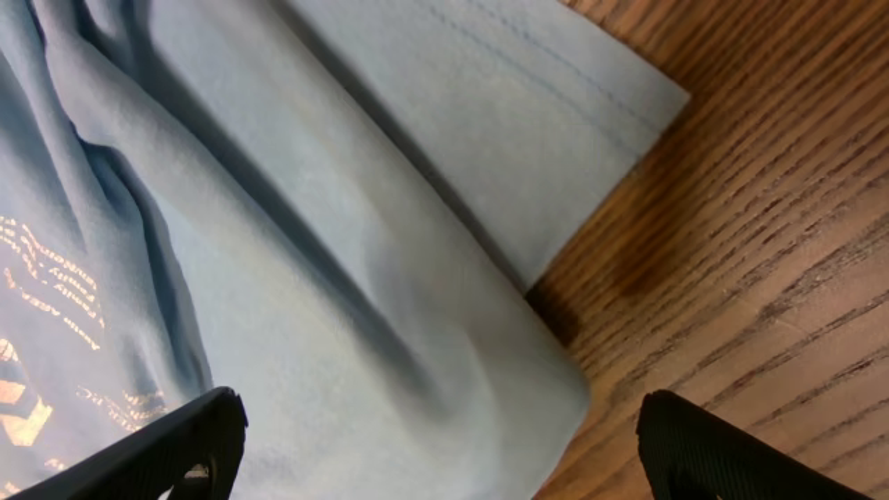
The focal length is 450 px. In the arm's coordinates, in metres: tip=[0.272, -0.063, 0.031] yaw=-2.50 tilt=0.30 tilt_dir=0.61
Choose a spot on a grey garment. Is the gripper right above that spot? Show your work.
Grey garment: at (239, 252)
Where the gripper would land: (480, 319)
Offset right in the picture ~ -0.077 m
Offset up in the picture ~ 0.012 m
Picture right, in the arm's axes = (cos(yaw), sin(yaw)) = (cos(-2.50), sin(-2.50)) = (-0.801, -0.598)
Picture up, in the arm's axes = (-sin(yaw), cos(yaw)) = (0.598, -0.801)
Move = offset right * picture right + offset up * picture up = -0.077 * (-0.801, -0.598) + 0.012 * (0.598, -0.801) = (0.069, 0.036) m
Target = tip + move = (0.272, -0.063) + (0.069, 0.036) = (0.341, -0.027) m
Length of the move = sqrt(0.069**2 + 0.036**2) = 0.078 m
Lined up (within 0.02 m)? 0.078 >= 0.02, so no
